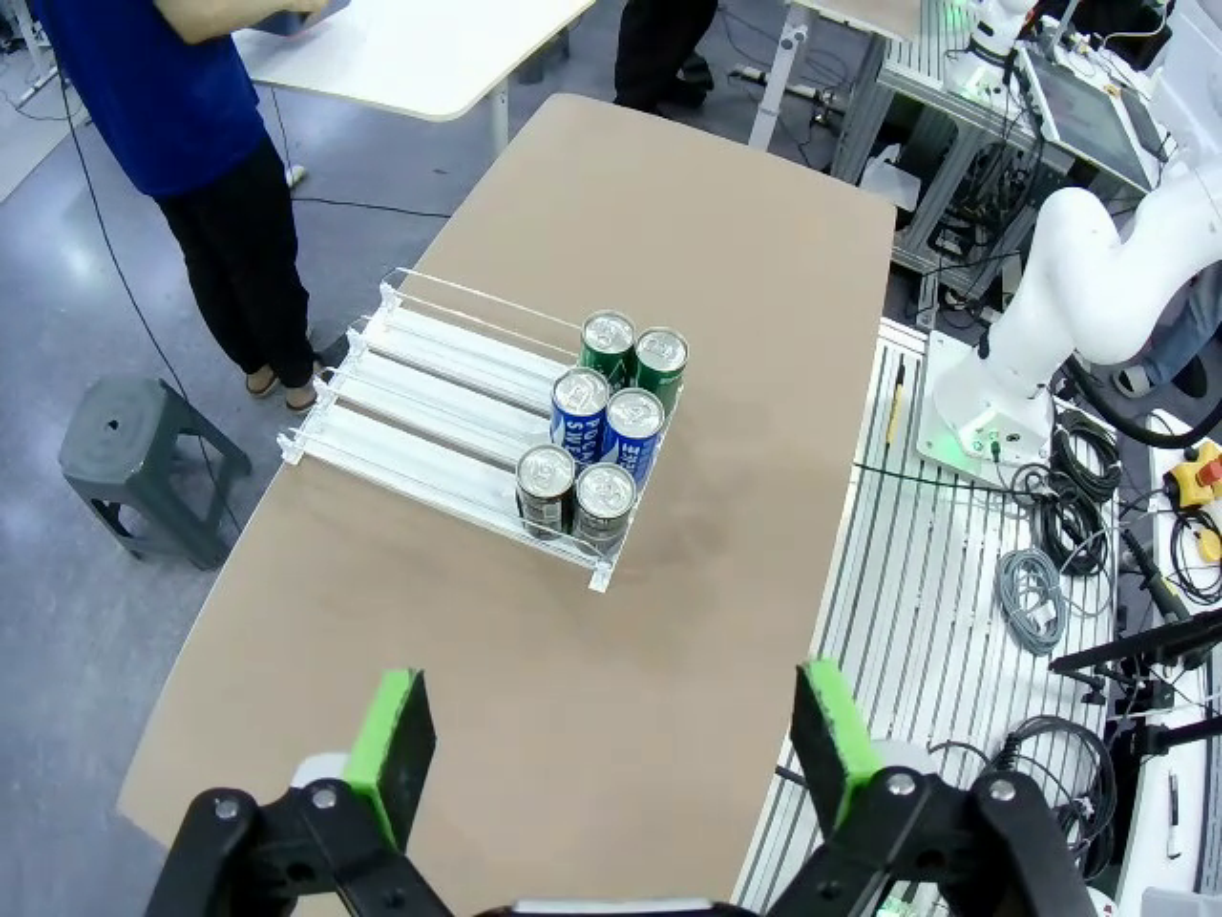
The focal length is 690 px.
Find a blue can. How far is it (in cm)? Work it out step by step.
Pixel: (579, 392)
Edge pixels: (553, 415), (604, 418)
Span in pixels = sqrt((604 - 553)^2 + (418 - 415)^2) = 51 px
True span: about 4.6 cm
Distance from the camera = focal length * true span / span in pixels = 690 * 4.6 / 51 = 62.2 cm
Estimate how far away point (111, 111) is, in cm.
79.0
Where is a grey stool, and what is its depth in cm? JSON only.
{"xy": [128, 421], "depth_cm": 119.2}
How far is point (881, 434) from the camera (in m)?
0.955
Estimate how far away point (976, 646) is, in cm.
82.7
